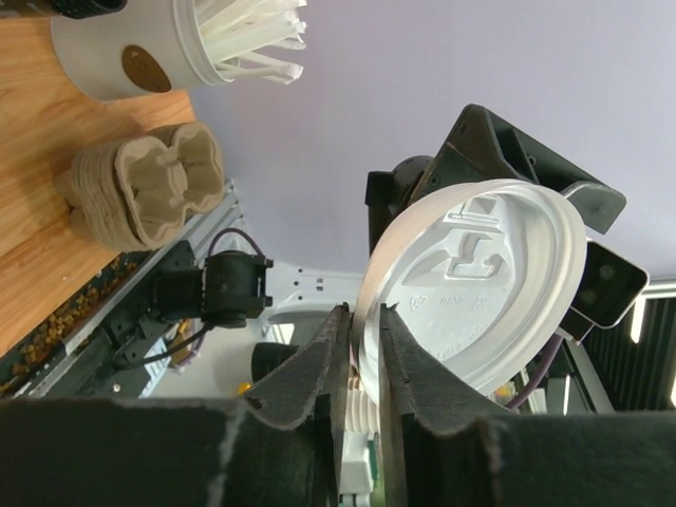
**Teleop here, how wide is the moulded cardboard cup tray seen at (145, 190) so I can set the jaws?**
10.8 cm.

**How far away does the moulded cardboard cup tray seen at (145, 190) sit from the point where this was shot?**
49.0 cm.

